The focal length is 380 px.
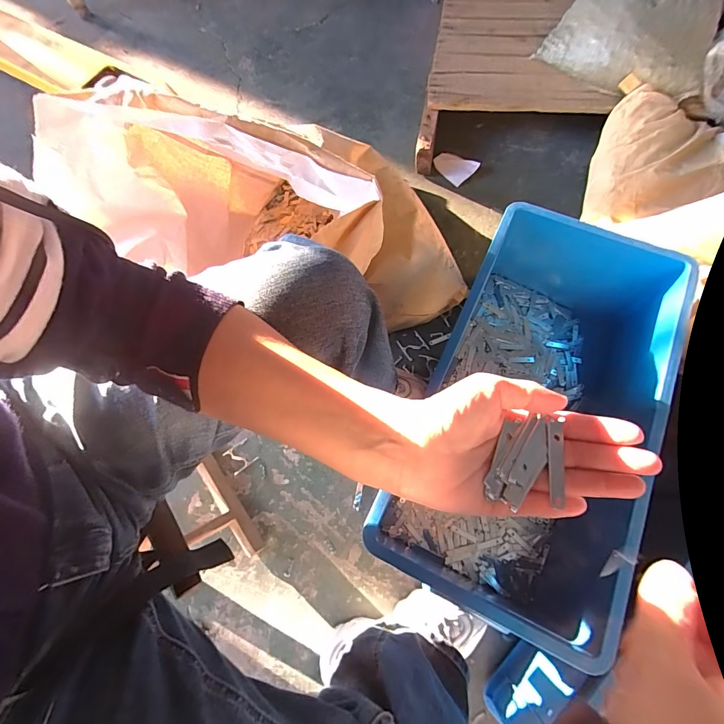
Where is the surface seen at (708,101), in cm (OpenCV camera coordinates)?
(78.6, -59.1, 86.7)

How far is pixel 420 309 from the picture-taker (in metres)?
0.765

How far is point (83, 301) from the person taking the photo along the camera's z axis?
189mm

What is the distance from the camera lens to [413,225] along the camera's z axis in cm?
75.7

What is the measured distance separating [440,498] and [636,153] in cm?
97.7

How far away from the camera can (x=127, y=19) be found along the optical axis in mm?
1308

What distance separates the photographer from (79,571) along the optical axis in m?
0.297

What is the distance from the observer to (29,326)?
17.7 cm

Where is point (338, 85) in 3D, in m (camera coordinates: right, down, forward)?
(-0.073, -0.851, 1.178)

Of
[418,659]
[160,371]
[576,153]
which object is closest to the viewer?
[160,371]

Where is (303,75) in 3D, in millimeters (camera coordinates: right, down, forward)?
(-173, -847, 1129)

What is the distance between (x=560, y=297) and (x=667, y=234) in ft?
0.653

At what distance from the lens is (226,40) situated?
1206 millimetres

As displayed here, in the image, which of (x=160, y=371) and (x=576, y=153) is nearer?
(x=160, y=371)

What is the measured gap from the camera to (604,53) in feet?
2.834

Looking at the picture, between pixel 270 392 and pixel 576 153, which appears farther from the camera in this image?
pixel 576 153

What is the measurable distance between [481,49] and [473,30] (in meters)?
0.098

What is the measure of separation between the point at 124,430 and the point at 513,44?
131.4cm

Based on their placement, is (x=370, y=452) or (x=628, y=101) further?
(x=628, y=101)

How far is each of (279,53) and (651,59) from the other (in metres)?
0.976

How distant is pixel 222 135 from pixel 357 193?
0.167 metres

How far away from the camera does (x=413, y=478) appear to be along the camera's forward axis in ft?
0.656

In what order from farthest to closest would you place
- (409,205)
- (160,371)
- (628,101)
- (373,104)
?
(373,104) → (628,101) → (409,205) → (160,371)
